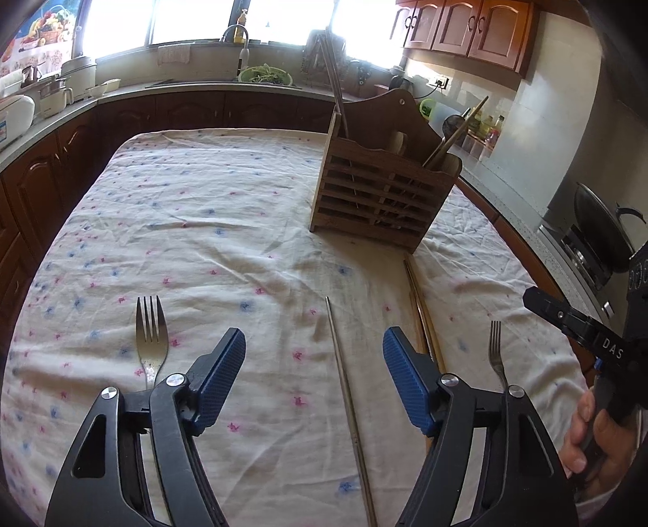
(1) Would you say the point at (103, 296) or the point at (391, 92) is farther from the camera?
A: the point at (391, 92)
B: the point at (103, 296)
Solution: A
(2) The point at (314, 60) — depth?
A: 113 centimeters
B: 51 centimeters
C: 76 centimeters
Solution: A
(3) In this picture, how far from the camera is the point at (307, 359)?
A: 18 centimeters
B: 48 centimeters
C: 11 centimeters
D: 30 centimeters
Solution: A
